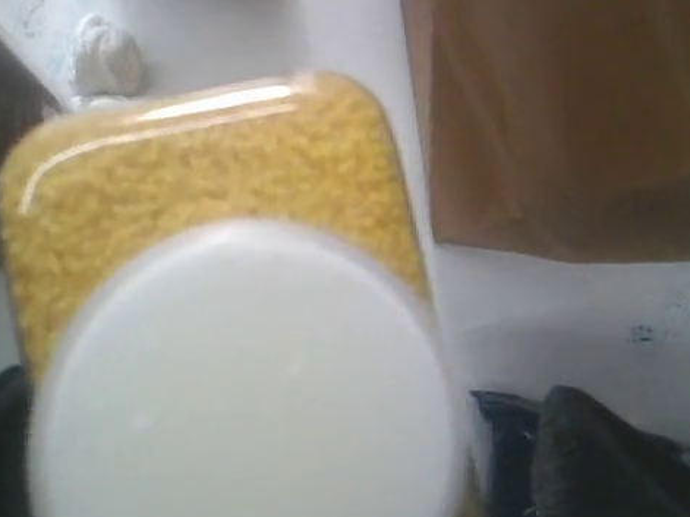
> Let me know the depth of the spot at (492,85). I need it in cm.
16.5cm
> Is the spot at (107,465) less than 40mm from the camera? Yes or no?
no
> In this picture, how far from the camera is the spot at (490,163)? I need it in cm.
18.3cm
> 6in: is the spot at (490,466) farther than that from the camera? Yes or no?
yes
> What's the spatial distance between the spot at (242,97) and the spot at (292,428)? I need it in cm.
5.2cm
